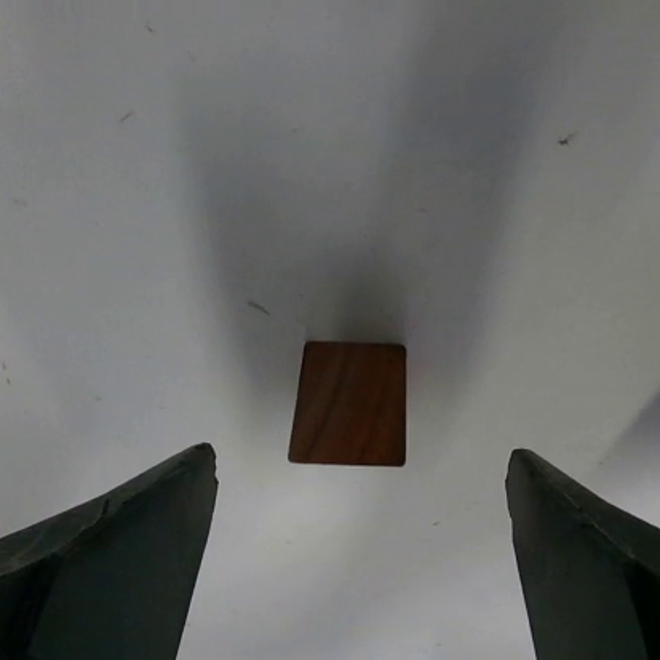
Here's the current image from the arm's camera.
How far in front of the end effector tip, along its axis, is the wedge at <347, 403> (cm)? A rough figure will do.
2 centimetres
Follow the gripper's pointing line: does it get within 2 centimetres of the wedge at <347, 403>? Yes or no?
Yes
